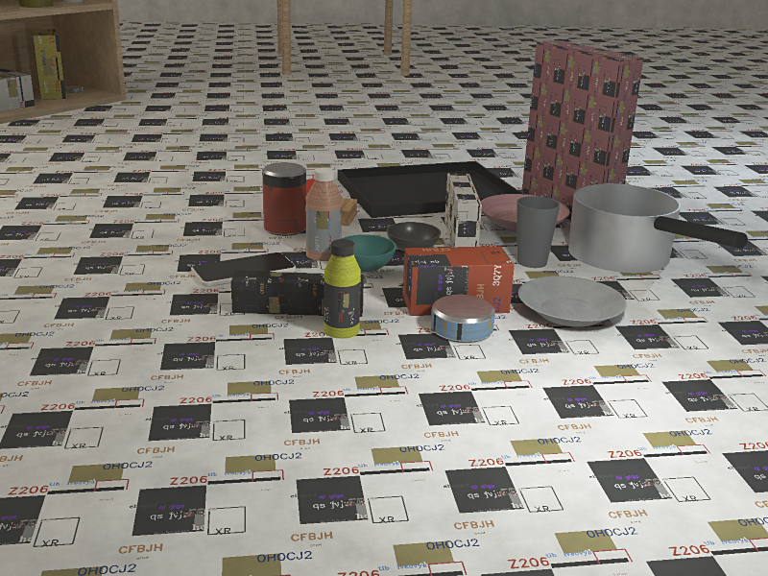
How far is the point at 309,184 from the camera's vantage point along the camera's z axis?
1.586 metres

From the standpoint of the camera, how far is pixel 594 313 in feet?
4.112

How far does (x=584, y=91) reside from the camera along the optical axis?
1528mm

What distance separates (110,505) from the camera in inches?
33.12

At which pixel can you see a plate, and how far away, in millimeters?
[572, 300], 1293 millimeters

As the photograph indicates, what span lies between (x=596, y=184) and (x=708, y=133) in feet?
2.987

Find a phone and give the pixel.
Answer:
(228, 267)

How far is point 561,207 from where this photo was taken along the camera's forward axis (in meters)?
1.603

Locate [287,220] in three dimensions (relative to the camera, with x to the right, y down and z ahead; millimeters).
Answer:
(-163, -114, 1489)

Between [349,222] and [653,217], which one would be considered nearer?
[653,217]

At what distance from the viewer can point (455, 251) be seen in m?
1.264

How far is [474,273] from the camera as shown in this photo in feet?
4.007

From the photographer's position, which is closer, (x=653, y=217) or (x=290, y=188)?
(x=653, y=217)

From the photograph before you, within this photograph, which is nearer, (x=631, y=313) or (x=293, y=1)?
(x=631, y=313)

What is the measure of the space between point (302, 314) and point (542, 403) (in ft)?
1.210

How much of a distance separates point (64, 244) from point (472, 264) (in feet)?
2.231

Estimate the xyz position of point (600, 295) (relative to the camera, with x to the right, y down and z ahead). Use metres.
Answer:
(0.315, 0.010, 1.287)

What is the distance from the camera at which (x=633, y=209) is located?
1523 mm

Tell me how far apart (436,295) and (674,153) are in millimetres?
1095
